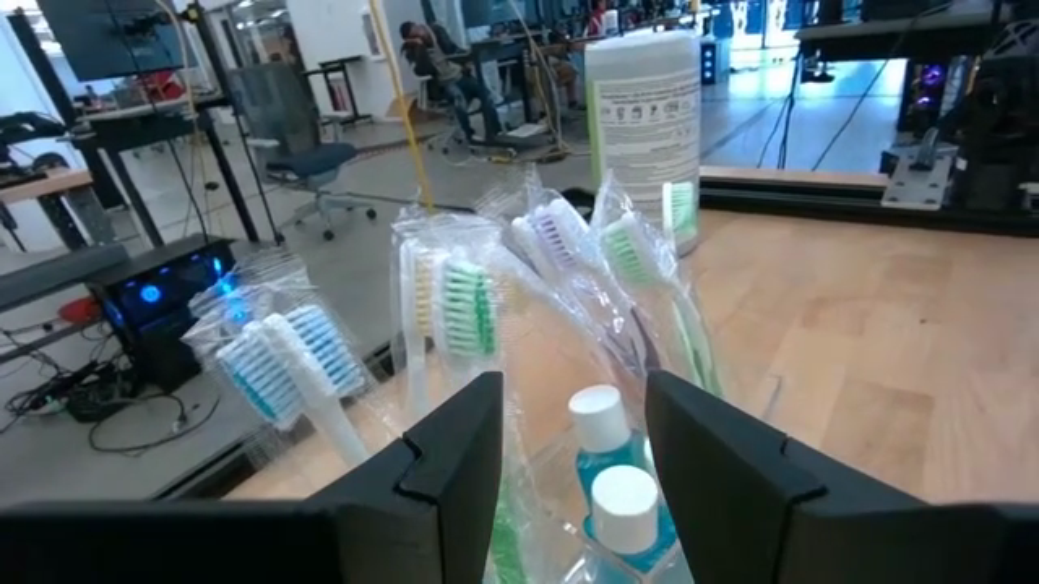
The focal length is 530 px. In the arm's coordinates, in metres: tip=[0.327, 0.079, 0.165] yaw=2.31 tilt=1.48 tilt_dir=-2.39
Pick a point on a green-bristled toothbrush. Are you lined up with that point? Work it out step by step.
Green-bristled toothbrush: at (466, 300)
Going straight down, the gripper lands: below the picture
Offset right in the picture ≈ -0.026 m
Offset up in the picture ≈ 0.036 m
Picture right, in the arm's axes = (cos(yaw), sin(yaw)) = (cos(2.31), sin(2.31)) = (-0.674, 0.739)
Picture up, in the arm's axes = (-sin(yaw), cos(yaw)) = (-0.739, -0.674)
Move = offset right × picture right + offset up × picture up = -0.026 × (-0.674, 0.739) + 0.036 × (-0.739, -0.674) = (-0.009, -0.043) m
New position = tip + move = (0.327, 0.079) + (-0.009, -0.043) = (0.318, 0.036) m
Distance to move = √((-0.009)² + (-0.043)²) = 0.044 m
Lined up (within 0.02 m)? 0.044 ≥ 0.02, so no
